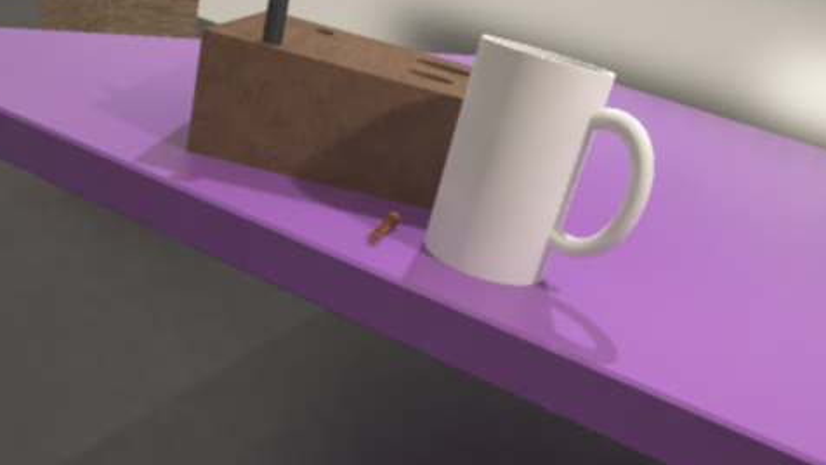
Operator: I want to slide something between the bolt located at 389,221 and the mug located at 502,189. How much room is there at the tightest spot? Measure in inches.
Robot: 0.6
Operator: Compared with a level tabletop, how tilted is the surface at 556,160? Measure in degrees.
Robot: 90
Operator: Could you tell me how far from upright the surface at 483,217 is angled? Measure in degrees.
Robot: 0
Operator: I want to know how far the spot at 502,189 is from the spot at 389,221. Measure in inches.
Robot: 2.7
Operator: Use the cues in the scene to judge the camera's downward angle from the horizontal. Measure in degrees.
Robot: 19
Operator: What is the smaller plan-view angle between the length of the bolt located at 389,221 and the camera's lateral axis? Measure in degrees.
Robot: 75
